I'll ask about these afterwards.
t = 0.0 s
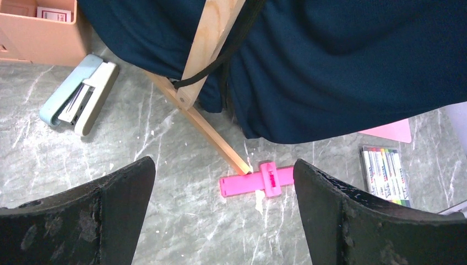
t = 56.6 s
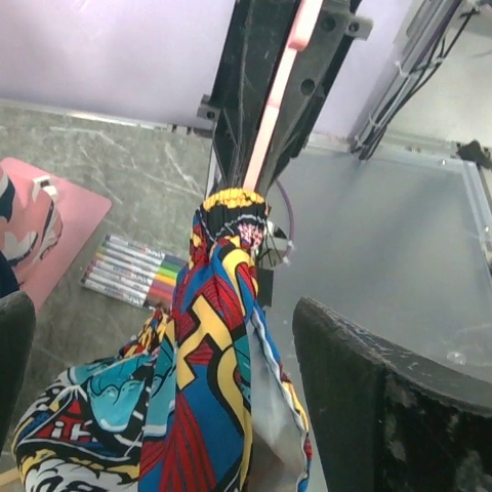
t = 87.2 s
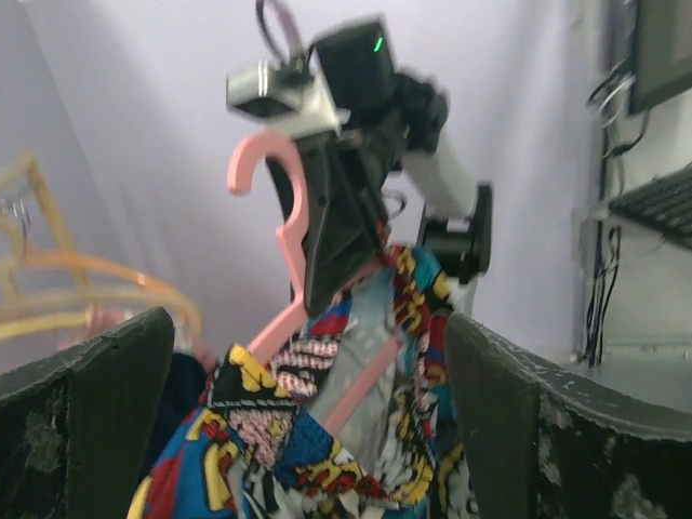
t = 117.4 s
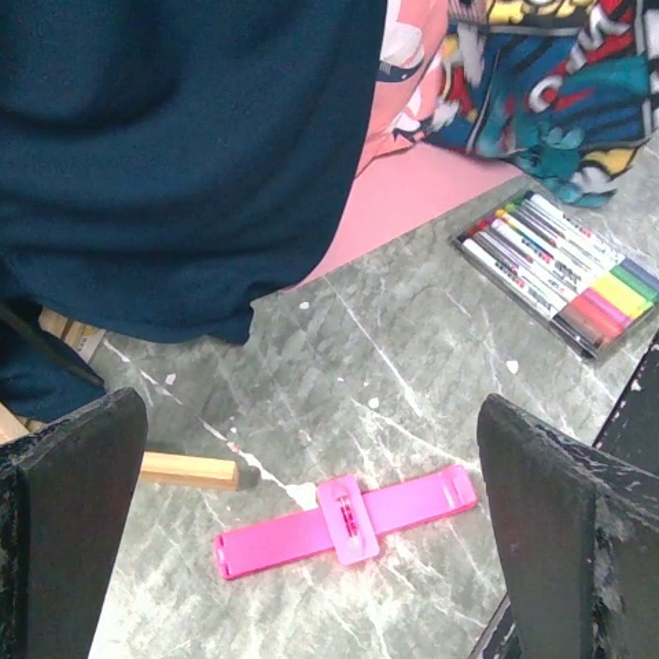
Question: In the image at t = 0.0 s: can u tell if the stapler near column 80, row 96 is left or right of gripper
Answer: Left.

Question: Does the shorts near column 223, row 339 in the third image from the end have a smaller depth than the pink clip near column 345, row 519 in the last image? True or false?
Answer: True.

